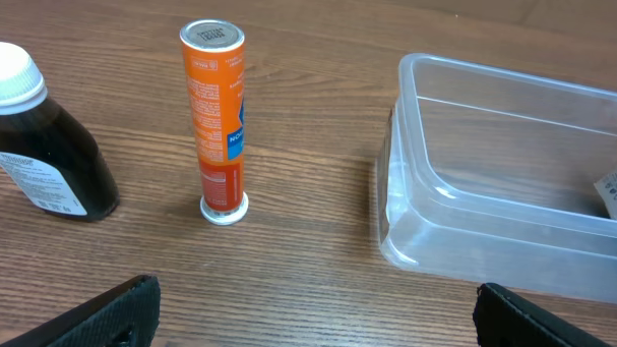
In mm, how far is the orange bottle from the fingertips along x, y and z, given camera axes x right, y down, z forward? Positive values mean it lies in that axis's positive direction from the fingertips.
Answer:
-44, -94, 46
